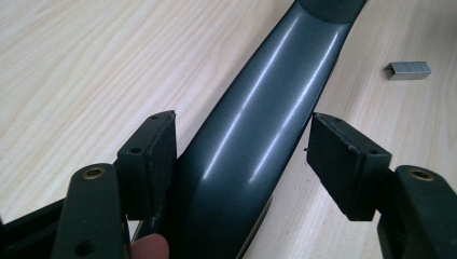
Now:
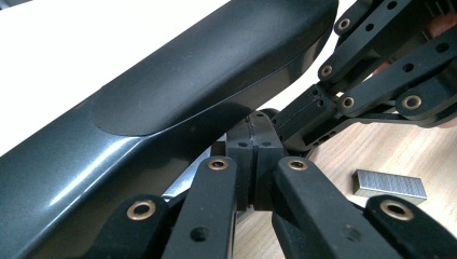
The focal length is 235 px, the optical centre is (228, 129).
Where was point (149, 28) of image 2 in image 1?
out of view
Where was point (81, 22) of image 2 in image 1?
out of view
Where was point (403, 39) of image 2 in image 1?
out of view
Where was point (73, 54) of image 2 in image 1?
out of view
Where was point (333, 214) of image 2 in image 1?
on the gripper
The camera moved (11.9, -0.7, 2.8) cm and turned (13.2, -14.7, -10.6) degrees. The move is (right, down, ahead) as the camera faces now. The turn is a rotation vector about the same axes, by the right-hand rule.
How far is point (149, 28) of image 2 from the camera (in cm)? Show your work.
Match in image 1: out of view, so can't triangulate
Depth by eye ≈ 27.4 cm
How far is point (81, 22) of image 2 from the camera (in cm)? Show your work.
Match in image 1: out of view, so can't triangulate
Depth by eye ≈ 29.6 cm
